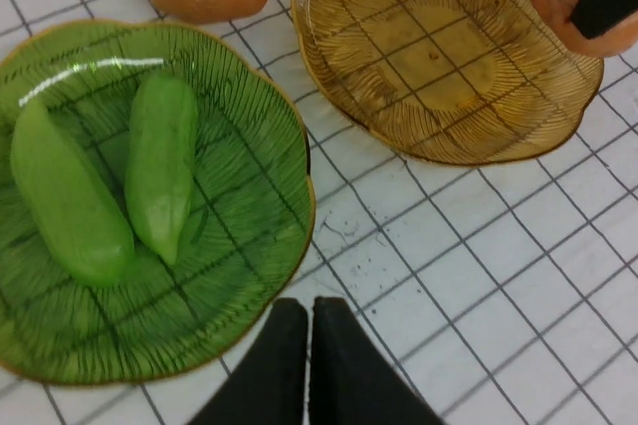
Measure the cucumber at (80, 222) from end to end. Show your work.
Physical size ≈ 12.7 cm
Edges: (20, 115), (115, 283)
Size in pixels = √((115 − 20)² + (283 − 115)²) = 193 px
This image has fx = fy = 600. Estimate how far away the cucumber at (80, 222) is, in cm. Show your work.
Depth = focal length × physical size ÷ size in pixels = 600 × 12.7 ÷ 193 = 39.5 cm
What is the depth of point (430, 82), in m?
0.504
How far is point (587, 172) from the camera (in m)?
0.482
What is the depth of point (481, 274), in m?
0.431
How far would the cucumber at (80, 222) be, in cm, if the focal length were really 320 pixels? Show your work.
Depth = focal length × physical size ÷ size in pixels = 320 × 12.7 ÷ 193 = 21.1 cm
